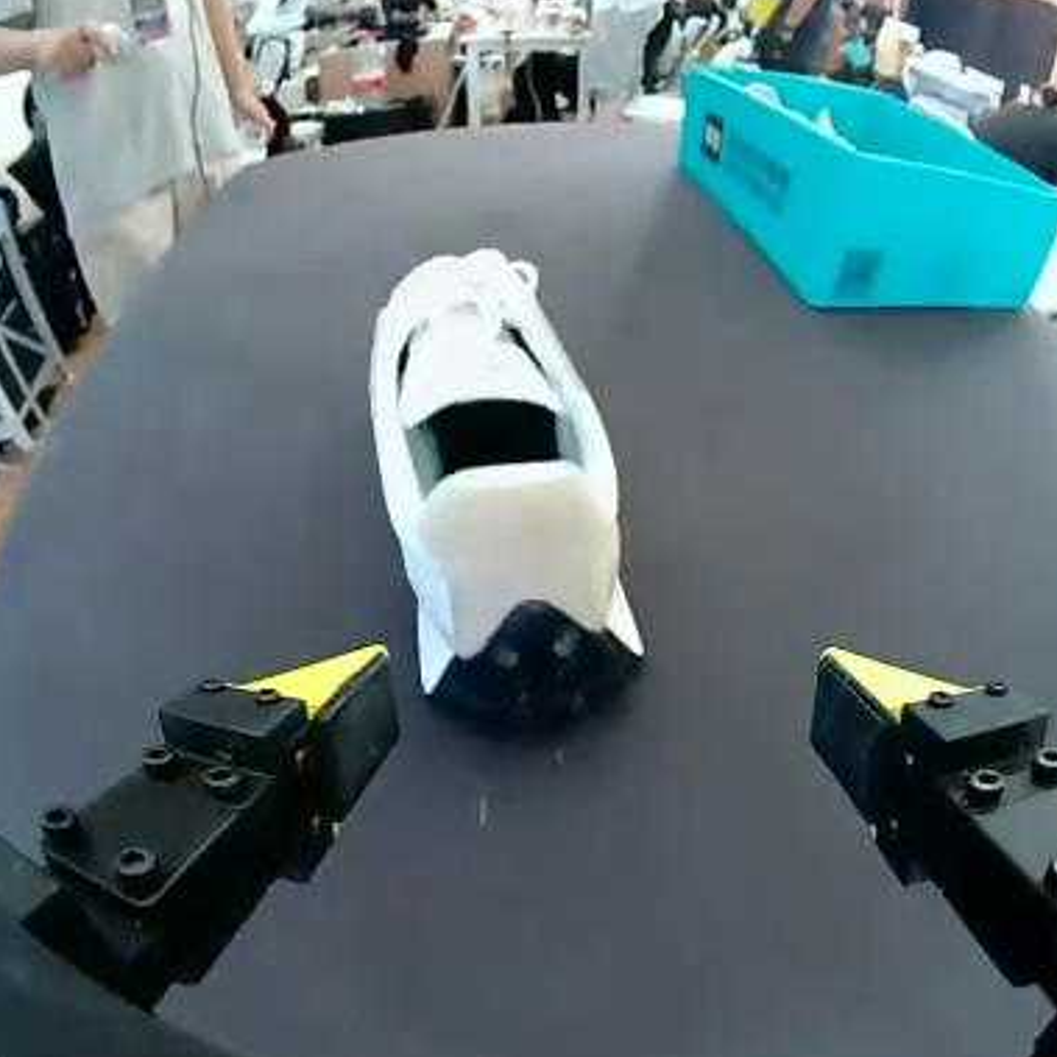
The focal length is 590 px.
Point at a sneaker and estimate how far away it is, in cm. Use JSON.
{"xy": [492, 475], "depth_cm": 15.9}
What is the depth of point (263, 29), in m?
1.97
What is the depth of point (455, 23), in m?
2.20
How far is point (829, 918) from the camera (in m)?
0.16
